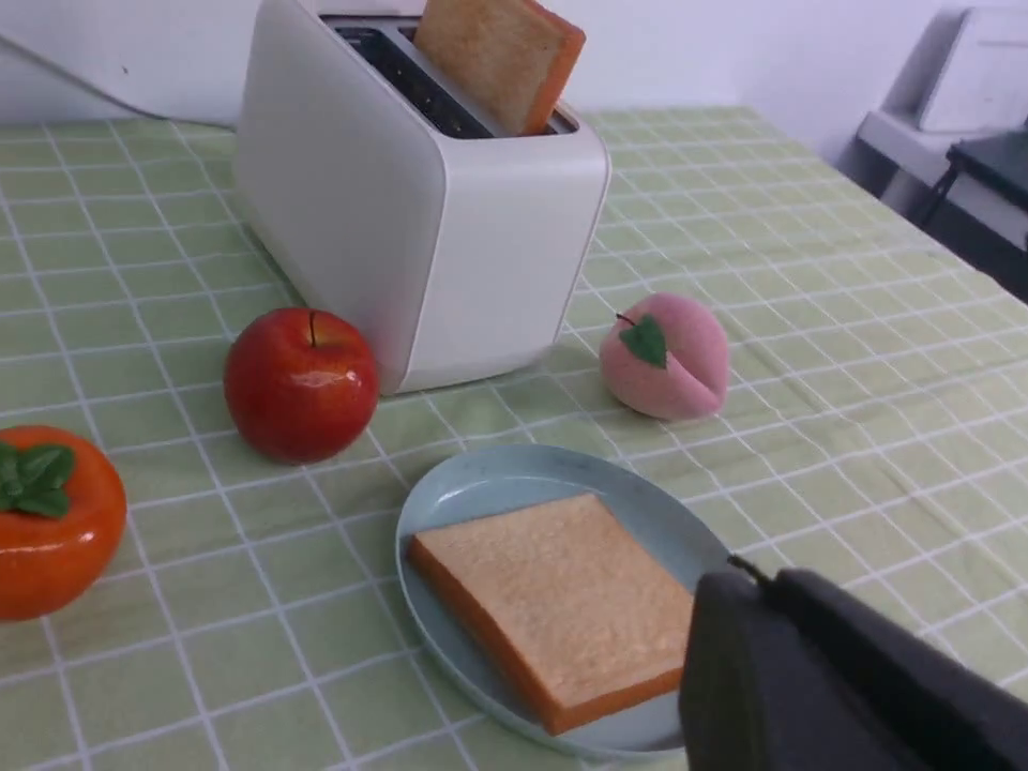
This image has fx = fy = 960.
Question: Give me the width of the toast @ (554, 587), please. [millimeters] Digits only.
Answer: 112

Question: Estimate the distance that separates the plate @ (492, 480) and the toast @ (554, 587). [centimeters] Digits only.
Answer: 9.7

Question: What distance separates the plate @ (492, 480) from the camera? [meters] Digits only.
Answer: 0.537

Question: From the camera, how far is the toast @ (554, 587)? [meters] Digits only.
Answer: 0.452

